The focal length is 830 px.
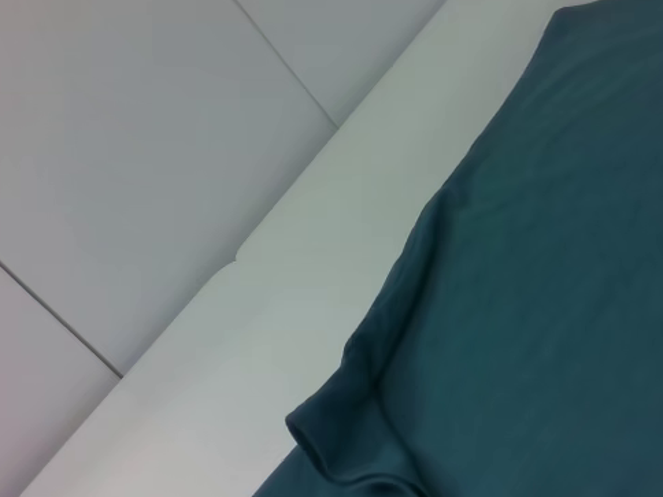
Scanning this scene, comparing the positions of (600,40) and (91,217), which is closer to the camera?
(600,40)

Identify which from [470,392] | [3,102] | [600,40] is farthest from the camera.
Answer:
[3,102]

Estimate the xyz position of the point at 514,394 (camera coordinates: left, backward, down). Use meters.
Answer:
(-0.088, -0.402, 0.070)

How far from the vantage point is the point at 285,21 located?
0.956 meters

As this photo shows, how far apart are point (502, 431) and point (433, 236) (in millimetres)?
212

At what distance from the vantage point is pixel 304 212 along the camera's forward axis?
0.827 metres

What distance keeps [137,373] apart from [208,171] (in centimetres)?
23.1

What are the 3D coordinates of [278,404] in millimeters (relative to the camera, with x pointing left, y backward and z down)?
(35, -559, 104)

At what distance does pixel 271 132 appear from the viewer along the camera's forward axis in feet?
3.095

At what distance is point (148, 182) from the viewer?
858 millimetres

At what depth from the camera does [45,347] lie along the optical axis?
0.799m

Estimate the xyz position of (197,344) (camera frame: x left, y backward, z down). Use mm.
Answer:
(119, -746, 86)

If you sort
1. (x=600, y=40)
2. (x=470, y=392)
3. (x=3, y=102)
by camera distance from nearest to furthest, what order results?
(x=470, y=392) → (x=600, y=40) → (x=3, y=102)

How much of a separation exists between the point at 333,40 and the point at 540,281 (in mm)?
610

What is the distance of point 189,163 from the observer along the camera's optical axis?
0.884 metres

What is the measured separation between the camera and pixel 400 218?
66.0cm

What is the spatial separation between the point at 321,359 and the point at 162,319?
342 millimetres

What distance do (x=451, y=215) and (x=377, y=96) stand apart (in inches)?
16.11

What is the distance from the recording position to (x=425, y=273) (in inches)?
21.70

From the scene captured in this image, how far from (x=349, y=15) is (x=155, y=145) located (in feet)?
1.018

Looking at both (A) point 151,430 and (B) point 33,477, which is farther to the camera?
(B) point 33,477

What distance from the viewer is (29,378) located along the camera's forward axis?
791mm
